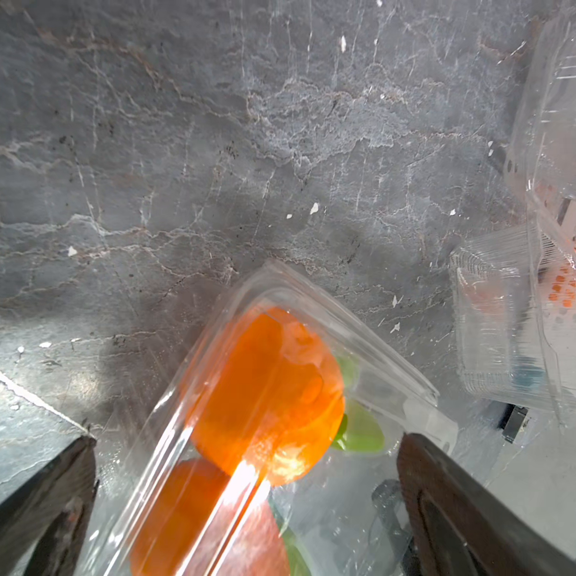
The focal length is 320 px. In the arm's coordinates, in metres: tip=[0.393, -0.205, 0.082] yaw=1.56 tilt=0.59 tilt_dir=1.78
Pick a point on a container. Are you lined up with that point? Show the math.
Container: pixel (231, 473)
Spot straight below the gripper: (172, 349)
Offset right in the image: about 0.006 m
Offset up in the image: about -0.034 m
Image right, in the arm's axes = (cos(yaw), sin(yaw)) = (cos(1.56), sin(1.56)) = (0.011, 1.000)
Image up, in the arm's axes = (-sin(yaw), cos(yaw)) = (-1.000, 0.011)
Move = offset right * image right + offset up * image up = 0.006 * (0.011, 1.000) + (-0.034) * (-1.000, 0.011) = (0.034, 0.006) m
New position = tip + move = (0.393, -0.205) + (0.034, 0.006) = (0.427, -0.199) m
Distance to move = sqrt(0.034^2 + 0.006^2) = 0.035 m
Lined up (within 0.02 m)? 0.035 >= 0.02, so no
